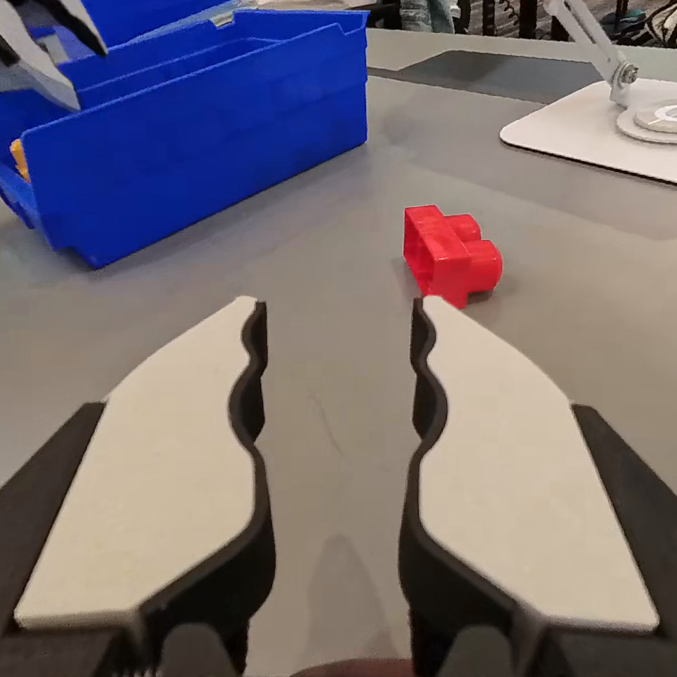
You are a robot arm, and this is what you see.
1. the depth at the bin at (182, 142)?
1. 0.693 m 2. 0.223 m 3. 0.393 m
3.
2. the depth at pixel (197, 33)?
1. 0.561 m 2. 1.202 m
1.
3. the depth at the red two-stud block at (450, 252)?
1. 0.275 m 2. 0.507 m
1.
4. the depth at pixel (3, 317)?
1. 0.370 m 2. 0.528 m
1.
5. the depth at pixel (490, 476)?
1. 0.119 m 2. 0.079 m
2.
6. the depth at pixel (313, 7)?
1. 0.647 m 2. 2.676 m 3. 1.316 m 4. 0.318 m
3.
